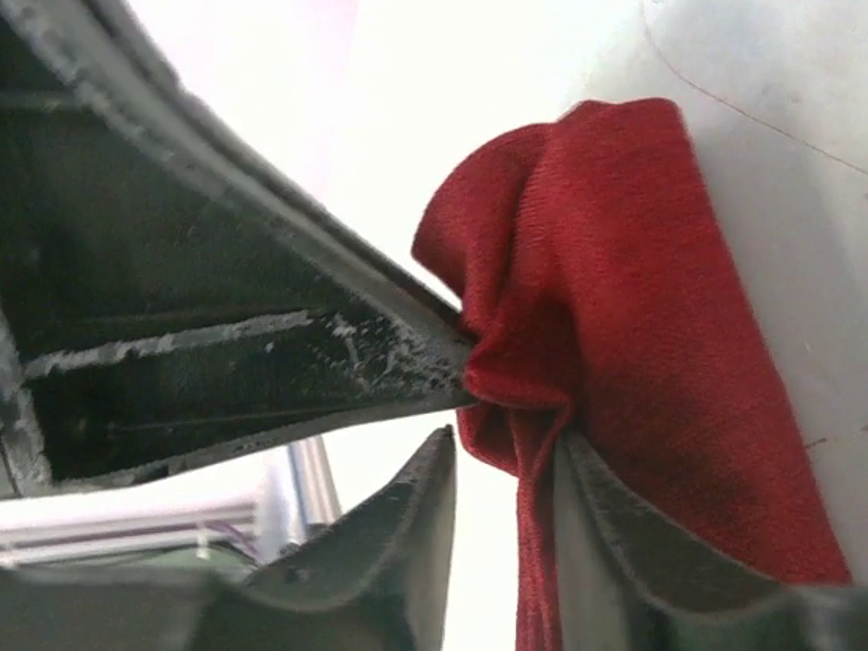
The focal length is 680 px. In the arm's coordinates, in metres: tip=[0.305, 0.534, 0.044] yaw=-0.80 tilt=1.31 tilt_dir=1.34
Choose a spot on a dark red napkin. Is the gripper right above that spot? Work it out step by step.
Dark red napkin: pixel (568, 230)
Going straight down, the gripper lands at: (504, 440)
Offset right in the picture: about 0.031 m
Offset up in the picture: about 0.040 m
Picture right, in the arm's axes = (cos(yaw), sin(yaw)) = (cos(-0.80), sin(-0.80)) = (0.697, -0.717)
Picture up, in the arm's axes = (-sin(yaw), cos(yaw)) = (0.717, 0.697)
Move = offset right * picture right + offset up * picture up = 0.031 * (0.697, -0.717) + 0.040 * (0.717, 0.697) = (0.050, 0.006) m
New position = tip + move = (0.305, 0.534) + (0.050, 0.006) = (0.355, 0.540) m
Length of the move = sqrt(0.050^2 + 0.006^2) = 0.050 m
Lined up (within 0.02 m)? 0.050 >= 0.02, so no
